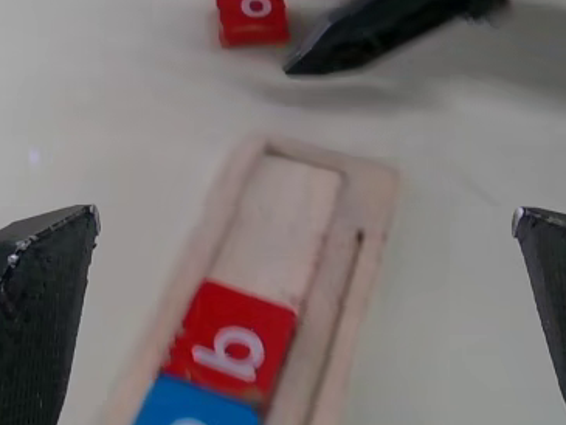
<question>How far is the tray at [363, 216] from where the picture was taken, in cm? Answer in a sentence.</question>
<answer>The tray at [363, 216] has a depth from the camera of 21.5 centimeters.</answer>
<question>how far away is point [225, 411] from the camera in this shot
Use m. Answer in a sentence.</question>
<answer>From the lens, point [225, 411] is about 0.167 meters away.</answer>
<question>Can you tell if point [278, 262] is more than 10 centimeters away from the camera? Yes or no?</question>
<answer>yes</answer>
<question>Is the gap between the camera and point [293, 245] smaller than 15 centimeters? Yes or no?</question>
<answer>no</answer>
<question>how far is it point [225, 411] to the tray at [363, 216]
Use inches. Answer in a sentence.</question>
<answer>The straight-line distance between point [225, 411] and the tray at [363, 216] is 3.3 inches.</answer>
